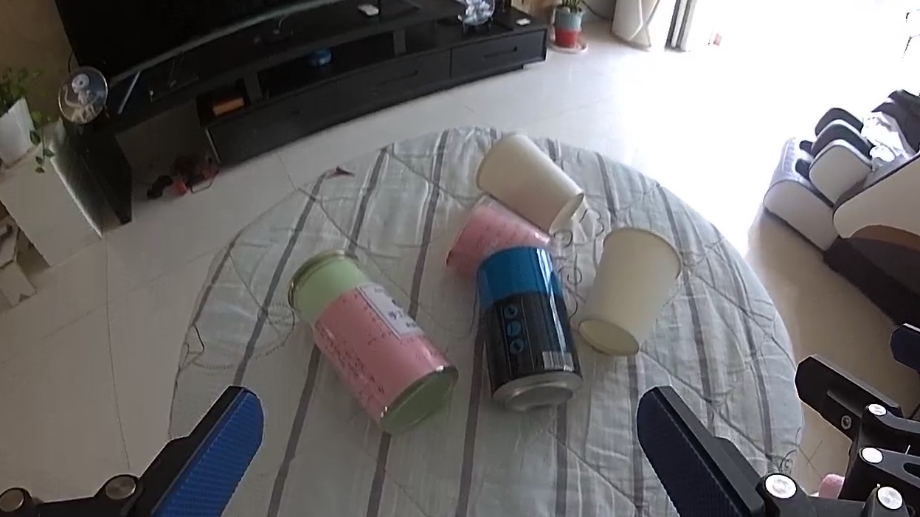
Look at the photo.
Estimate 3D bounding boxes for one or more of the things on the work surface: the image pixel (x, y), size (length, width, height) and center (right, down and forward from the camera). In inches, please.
pink and green can: [383, 356], [5.4, 2.4, 2.5], [-2.7, 2.5, 12.8] in
blue and black can: [533, 361], [4.5, 2.4, 2.2], [1.8, 2.3, 13.3] in
pink object: [490, 228], [3.2, 1.8, 2.4], [1.1, -0.5, 15.4] in

